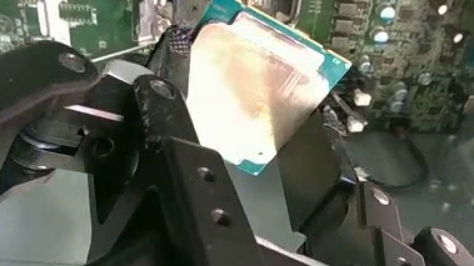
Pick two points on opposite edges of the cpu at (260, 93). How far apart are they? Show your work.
True size ≈ 4.1 cm
Endpoints: (190, 51), (303, 120)
Size in the image = √((303 − 190)² + (120 − 51)²) = 132 px
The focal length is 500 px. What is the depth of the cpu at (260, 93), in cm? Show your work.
Distance from the camera = focal length × true size ÷ size in the image = 500 × 4.1 ÷ 132 = 15.5 cm
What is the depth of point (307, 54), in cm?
13.9
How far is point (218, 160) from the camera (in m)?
0.093
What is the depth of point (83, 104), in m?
0.103
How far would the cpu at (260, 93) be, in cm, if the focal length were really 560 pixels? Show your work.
Distance from the camera = focal length × true size ÷ size in the image = 560 × 4.1 ÷ 132 = 17.4 cm
